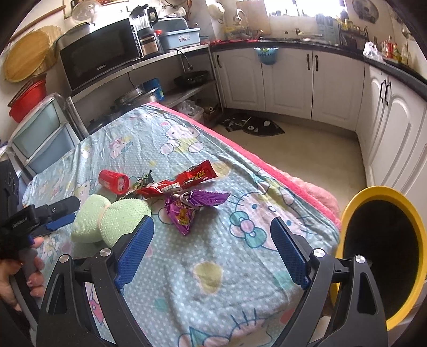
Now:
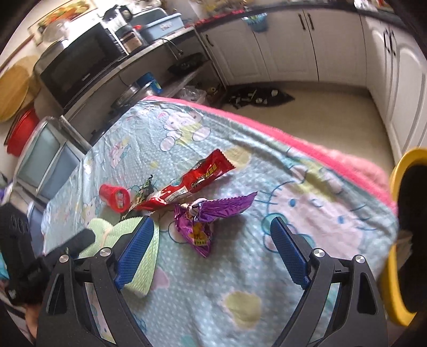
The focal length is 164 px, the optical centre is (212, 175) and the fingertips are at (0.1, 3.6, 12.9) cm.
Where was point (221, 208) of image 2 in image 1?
[205, 198]
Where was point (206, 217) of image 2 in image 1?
[194, 202]
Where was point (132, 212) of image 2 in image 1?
[131, 195]
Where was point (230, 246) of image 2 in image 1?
[205, 229]
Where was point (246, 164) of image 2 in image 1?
[226, 175]
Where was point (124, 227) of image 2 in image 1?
[124, 203]
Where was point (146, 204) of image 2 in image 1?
[146, 190]
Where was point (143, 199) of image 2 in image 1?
[143, 186]
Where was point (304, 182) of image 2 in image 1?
[266, 194]
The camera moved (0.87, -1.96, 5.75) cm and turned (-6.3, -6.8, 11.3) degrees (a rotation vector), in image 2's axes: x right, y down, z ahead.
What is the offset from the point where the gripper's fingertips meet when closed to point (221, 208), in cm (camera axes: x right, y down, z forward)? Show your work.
Match in image 1: (205, 198)
Lens distortion: small
With the camera's turn undone = (205, 198) rotated by (6.3, 6.8, -11.3) degrees = (227, 179)
Disparity in y = 179 - 208 = -29 px
Pixels from centre = 179 - 175 = 4 px
Depth = (focal length × move down - pixels from centre × move ahead) / disparity = (164 × (-1.96) - 4 × 5.75) / (-29) = (-321.44 - 23) / (-29) = -344.44 / (-29) = 11.9 cm
Right of the camera = (x - centre x) × depth / focal length = (221 - 212) × 11.9 / 164 = 0.7 cm
Down from the camera = (y - centre y) × depth / focal length = (208 - 175) × 11.9 / 164 = 2.4 cm
Offset = (right, down, depth) - fingertips = (0.7, 2.4, 11.9) - (0.1, 3.6, 12.9) = (0.6, -1.2, -1.0) cm
Would the fingertips close on that exact spot? maybe
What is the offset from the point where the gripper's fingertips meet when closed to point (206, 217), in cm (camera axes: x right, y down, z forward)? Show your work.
Match in image 1: (194, 202)
Lens distortion: small
With the camera's turn undone = (194, 202) rotated by (6.3, 6.8, -11.3) degrees = (217, 185)
Disparity in y = 185 - 217 = -32 px
Pixels from centre = 185 - 175 = 10 px
Depth = (focal length × move down - pixels from centre × move ahead) / disparity = (164 × (-1.96) - 10 × 5.75) / (-32) = (-321.44 - 57.5) / (-32) = -378.94 / (-32) = 11.8 cm
Right of the camera = (x - centre x) × depth / focal length = (206 - 212) × 11.8 / 164 = -0.4 cm
Down from the camera = (y - centre y) × depth / focal length = (217 - 175) × 11.8 / 164 = 3.0 cm
Offset = (right, down, depth) - fingertips = (-0.4, 3.0, 11.8) - (0.1, 3.6, 12.9) = (-0.5, -0.6, -1.1) cm
Would the fingertips close on that exact spot? yes
